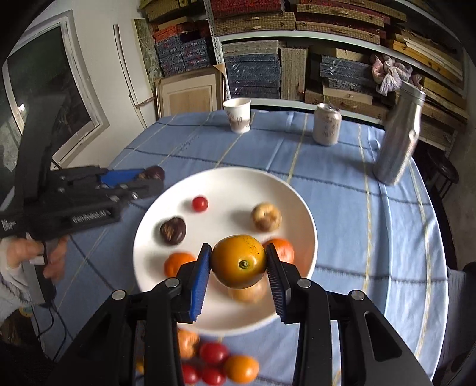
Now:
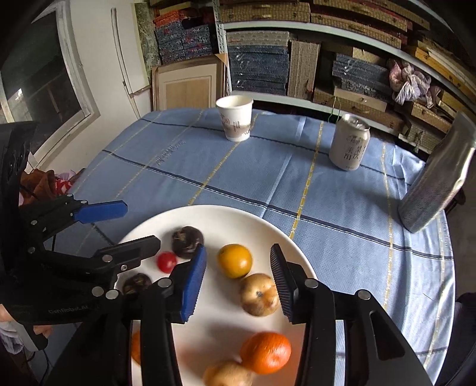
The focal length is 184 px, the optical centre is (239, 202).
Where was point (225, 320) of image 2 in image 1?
hidden
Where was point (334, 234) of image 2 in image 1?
[319, 184]
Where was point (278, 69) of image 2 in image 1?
[271, 75]
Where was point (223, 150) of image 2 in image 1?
[230, 139]
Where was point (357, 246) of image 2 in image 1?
[338, 192]
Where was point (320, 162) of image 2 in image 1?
[306, 142]
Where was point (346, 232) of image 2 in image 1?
[328, 183]
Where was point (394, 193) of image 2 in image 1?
[369, 159]
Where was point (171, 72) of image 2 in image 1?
[173, 83]
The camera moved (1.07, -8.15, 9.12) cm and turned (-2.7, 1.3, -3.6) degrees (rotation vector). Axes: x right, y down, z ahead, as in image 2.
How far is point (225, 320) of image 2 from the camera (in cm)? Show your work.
Same point in image 1: hidden, so can't triangulate
Depth ~ 16.6 cm
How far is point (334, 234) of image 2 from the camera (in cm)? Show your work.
Same point in image 1: (319, 184)
Lens distortion: too large to triangulate
Depth ~ 22.5 cm
